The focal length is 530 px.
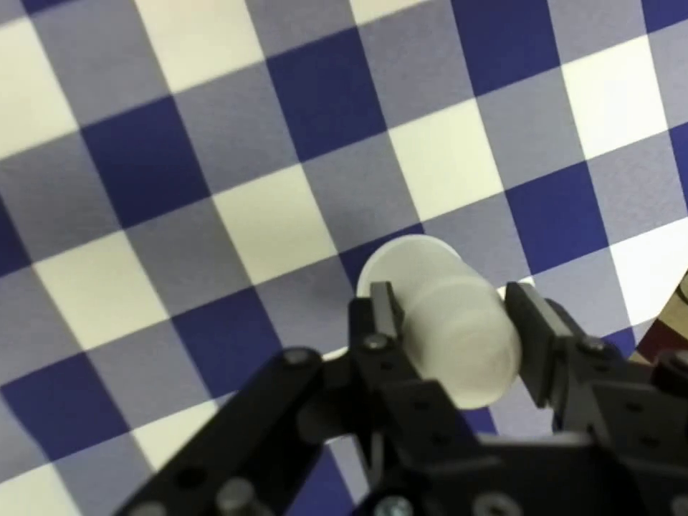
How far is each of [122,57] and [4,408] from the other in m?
0.168

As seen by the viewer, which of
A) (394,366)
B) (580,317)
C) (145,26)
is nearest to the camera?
(394,366)

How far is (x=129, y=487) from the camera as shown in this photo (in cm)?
26.1

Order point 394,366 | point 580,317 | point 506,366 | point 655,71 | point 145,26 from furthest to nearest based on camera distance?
point 580,317, point 655,71, point 145,26, point 506,366, point 394,366

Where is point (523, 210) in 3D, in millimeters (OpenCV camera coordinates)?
(84, -22, 245)

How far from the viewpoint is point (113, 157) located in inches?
8.85

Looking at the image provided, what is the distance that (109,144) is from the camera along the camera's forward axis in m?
0.223

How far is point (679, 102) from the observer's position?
240mm

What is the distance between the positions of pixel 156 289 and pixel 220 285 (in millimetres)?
28

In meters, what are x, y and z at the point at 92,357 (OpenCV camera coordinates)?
(-0.116, 0.046, 0.244)

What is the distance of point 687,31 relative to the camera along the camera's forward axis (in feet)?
0.763

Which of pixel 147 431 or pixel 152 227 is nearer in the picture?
pixel 152 227

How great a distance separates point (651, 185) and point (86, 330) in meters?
0.272

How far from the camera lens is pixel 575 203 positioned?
24.7 cm

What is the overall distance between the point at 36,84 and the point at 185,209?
0.075 meters

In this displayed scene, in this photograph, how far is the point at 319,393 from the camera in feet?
0.377

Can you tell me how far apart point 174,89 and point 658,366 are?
199 mm

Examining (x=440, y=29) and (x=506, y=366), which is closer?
(x=506, y=366)

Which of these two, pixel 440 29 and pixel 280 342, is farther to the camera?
pixel 280 342

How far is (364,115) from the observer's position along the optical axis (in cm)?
22.9

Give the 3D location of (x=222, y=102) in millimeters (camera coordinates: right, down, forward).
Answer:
(-51, -66, 223)

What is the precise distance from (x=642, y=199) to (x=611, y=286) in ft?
0.145

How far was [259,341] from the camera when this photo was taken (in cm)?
24.9
